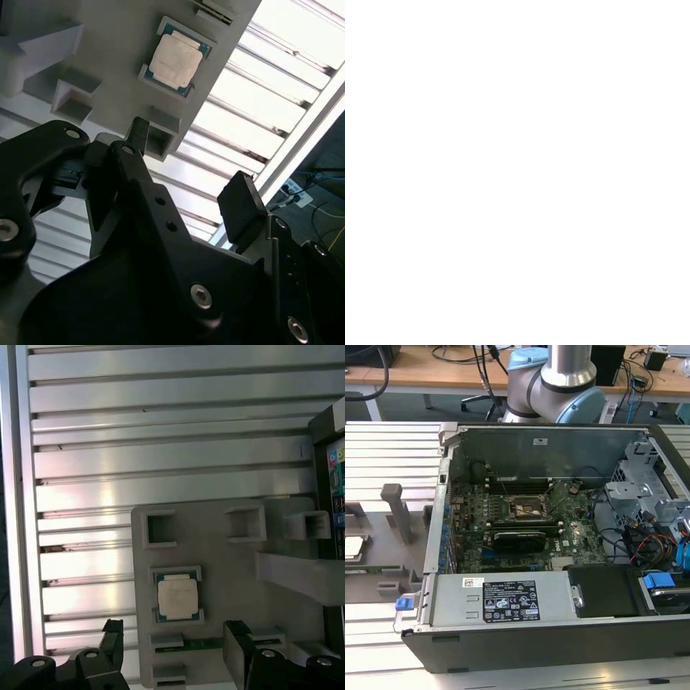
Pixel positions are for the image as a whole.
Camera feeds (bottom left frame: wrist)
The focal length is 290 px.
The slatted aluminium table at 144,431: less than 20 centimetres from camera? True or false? false
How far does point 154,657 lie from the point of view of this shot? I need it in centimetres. 31.8 centimetres
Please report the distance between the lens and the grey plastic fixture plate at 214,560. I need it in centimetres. 33.0 centimetres
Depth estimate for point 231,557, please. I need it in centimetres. 33.2 centimetres
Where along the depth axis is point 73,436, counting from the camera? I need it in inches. 13.0 inches
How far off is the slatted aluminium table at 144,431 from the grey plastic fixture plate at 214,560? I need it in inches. 6.8 inches
